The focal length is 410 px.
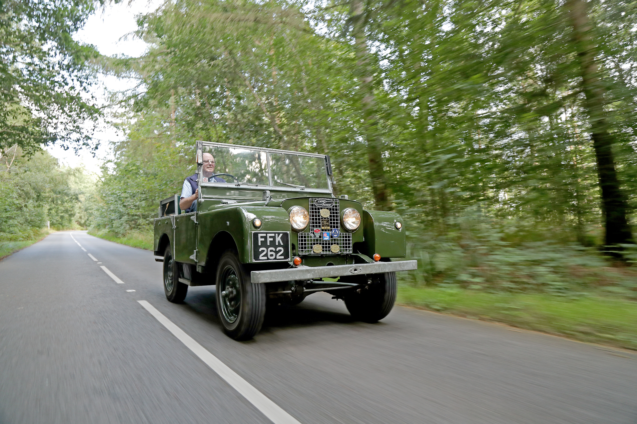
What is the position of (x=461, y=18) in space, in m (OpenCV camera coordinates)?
(2.54, -3.45, 7.27)

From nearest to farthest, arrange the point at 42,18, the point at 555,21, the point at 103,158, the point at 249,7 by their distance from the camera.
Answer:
1. the point at 555,21
2. the point at 249,7
3. the point at 42,18
4. the point at 103,158

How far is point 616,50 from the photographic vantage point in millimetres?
6547

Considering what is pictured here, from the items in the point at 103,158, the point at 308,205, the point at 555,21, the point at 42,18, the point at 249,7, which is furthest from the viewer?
the point at 103,158

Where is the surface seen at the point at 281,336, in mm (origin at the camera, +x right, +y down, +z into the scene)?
(-403, 1347, 4426)

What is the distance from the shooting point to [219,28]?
12.1 meters

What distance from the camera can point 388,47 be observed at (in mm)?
8547

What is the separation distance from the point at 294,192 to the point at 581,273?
14.9ft

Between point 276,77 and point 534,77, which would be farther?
point 276,77

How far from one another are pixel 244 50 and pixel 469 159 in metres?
8.80

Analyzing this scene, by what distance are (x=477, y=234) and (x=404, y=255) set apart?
3.47 m

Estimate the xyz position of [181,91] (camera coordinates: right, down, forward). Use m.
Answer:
(-5.04, -4.43, 15.04)

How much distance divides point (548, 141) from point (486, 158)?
0.99m

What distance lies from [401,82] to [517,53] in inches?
83.8

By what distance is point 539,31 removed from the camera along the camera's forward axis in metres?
6.75

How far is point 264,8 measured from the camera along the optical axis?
11.6 metres

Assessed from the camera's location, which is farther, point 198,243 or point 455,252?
point 455,252

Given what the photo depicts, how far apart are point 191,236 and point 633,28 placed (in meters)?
7.43

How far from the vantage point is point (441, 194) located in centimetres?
813

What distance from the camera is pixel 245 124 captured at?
1414 cm

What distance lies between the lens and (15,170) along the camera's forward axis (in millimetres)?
30188

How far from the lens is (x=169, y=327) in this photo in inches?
190

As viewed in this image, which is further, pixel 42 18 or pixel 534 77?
pixel 42 18
